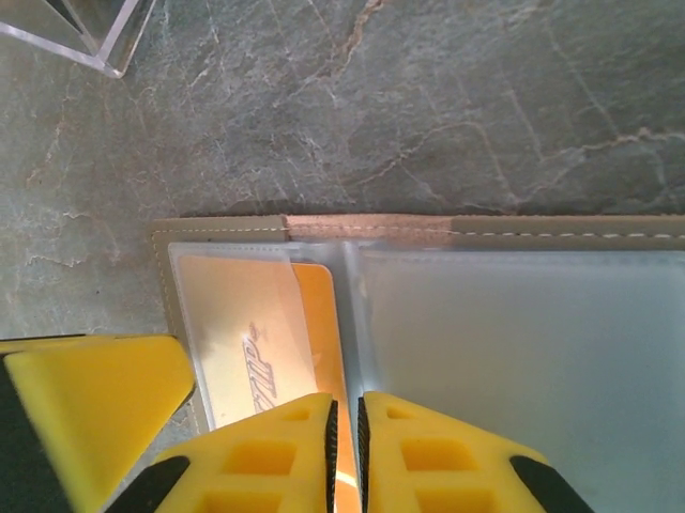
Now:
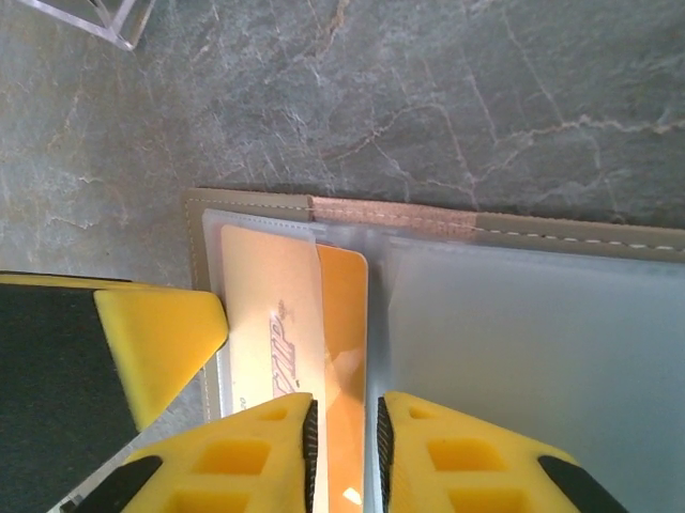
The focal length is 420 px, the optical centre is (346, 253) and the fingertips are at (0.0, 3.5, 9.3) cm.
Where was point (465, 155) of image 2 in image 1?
[506, 175]
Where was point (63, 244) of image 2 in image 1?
[47, 283]
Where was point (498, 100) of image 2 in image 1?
[543, 116]
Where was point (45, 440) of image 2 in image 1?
out of view
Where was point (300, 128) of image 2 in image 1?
[315, 153]
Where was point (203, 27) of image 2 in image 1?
[201, 50]
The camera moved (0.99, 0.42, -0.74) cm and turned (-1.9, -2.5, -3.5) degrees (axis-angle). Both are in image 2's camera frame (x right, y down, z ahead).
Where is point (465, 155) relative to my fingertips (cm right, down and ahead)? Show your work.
Match in image 1: (506, 175)
Lens distortion: small
With the camera's turn undone = (506, 175) rotated by (1.9, 2.5, 3.5) degrees = (534, 170)
Disparity in x = 534 - 465 = 69 px
Pixels from centre = 534 - 346 = 188 px
Depth = (focal length * move right - pixels from centre * move ahead) / disparity = (420 * 0.99 - 188 * (-0.74)) / 69 = (415.8 - (-139.12)) / 69 = 554.92 / 69 = 8.0 cm
Right of the camera = (x - centre x) * depth / focal length = (465 - 346) * 8.0 / 420 = 2.3 cm
Down from the camera = (y - centre y) * depth / focal length = (155 - 253) * 8.0 / 420 = -1.9 cm
From the fingertips = (right, down, depth) - fingertips = (2.3, -1.9, 8.0) - (0.0, 3.5, 9.3) = (2.3, -5.4, -1.3) cm
Between the fingers? no
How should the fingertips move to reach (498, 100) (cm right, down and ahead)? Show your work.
Match in image 1: (543, 116)
Lens distortion: small
With the camera's turn undone = (543, 116) rotated by (1.9, 2.5, 3.5) degrees = (577, 110)
Disparity in x = 577 - 498 = 79 px
Pixels from centre = 577 - 346 = 231 px
Depth = (focal length * move right - pixels from centre * move ahead) / disparity = (420 * 0.99 - 231 * (-0.74)) / 79 = (415.8 - (-170.94)) / 79 = 586.74 / 79 = 7.4 cm
Right of the camera = (x - centre x) * depth / focal length = (498 - 346) * 7.4 / 420 = 2.7 cm
Down from the camera = (y - centre y) * depth / focal length = (100 - 253) * 7.4 / 420 = -2.7 cm
From the fingertips = (right, down, depth) - fingertips = (2.7, -2.7, 7.4) - (0.0, 3.5, 9.3) = (2.7, -6.2, -1.9) cm
Between the fingers? no
